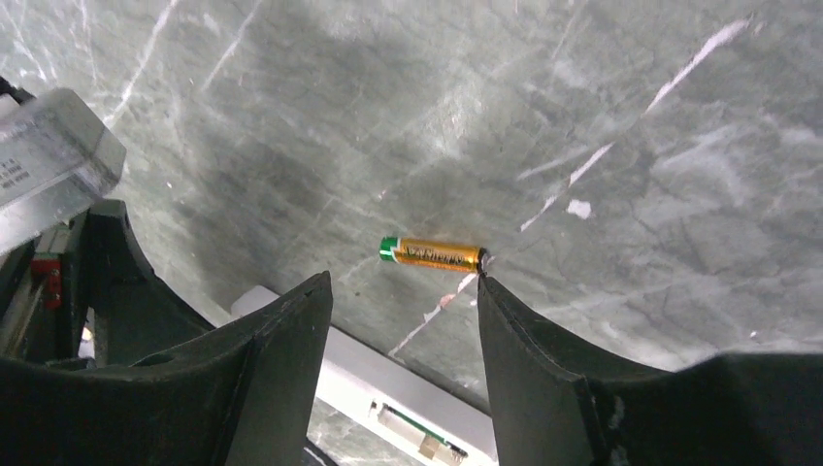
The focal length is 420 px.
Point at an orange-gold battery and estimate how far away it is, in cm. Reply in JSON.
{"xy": [449, 256], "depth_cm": 16.1}
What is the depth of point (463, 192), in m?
0.15
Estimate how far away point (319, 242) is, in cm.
19.8
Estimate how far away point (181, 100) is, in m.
0.19
